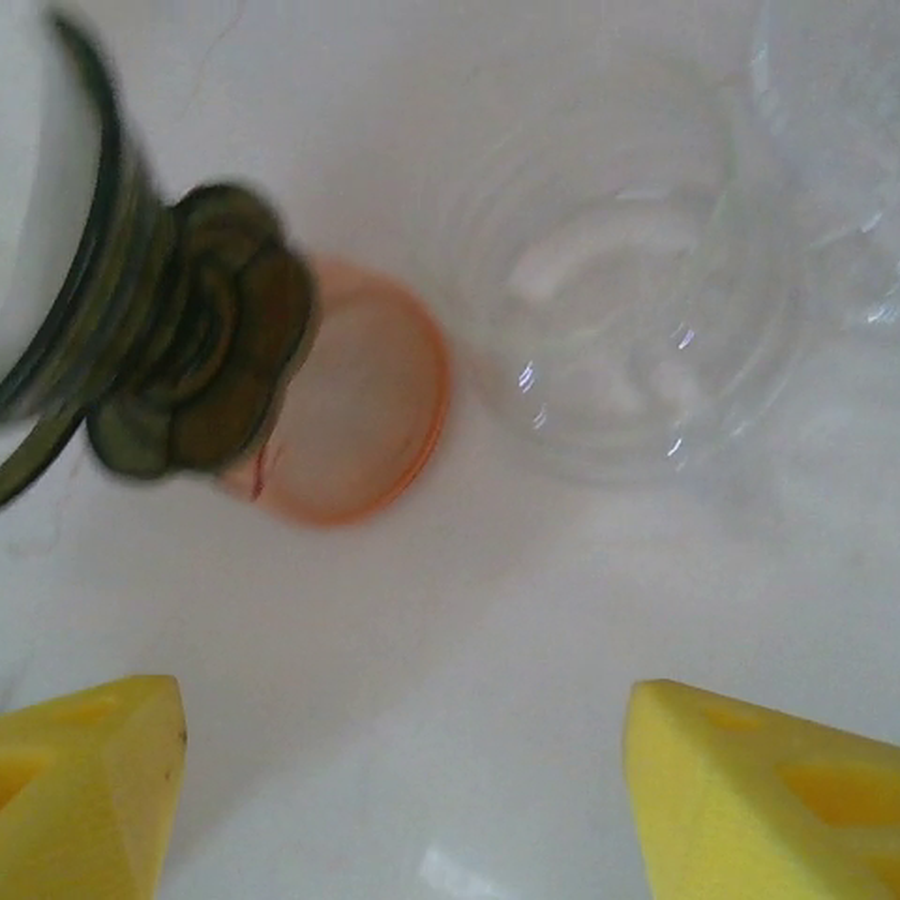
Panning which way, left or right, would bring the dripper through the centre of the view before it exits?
Left.
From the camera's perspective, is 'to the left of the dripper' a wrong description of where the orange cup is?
Yes.
